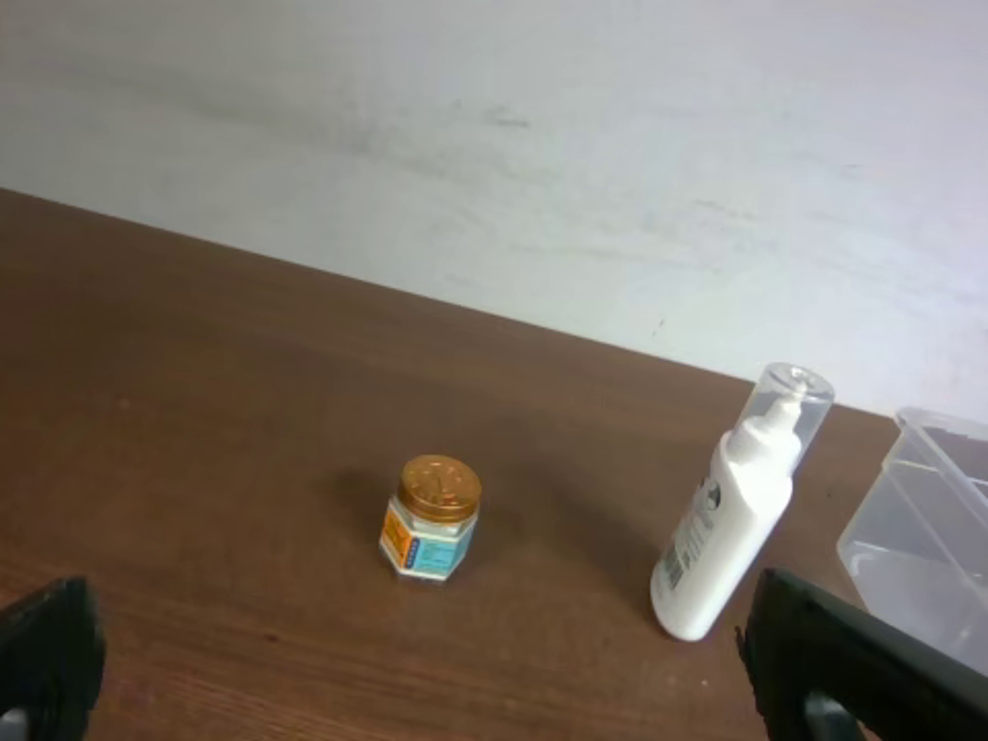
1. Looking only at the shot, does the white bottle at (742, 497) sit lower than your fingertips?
no
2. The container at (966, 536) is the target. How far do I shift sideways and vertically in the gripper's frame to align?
24.9 cm right, 13.2 cm down
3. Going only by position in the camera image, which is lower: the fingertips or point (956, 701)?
point (956, 701)
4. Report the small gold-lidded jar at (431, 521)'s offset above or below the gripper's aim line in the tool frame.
12.2 cm down
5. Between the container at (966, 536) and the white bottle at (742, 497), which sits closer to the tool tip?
the white bottle
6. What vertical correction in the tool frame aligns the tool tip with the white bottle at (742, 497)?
9.9 cm down
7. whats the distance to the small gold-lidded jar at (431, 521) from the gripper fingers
21.1 cm
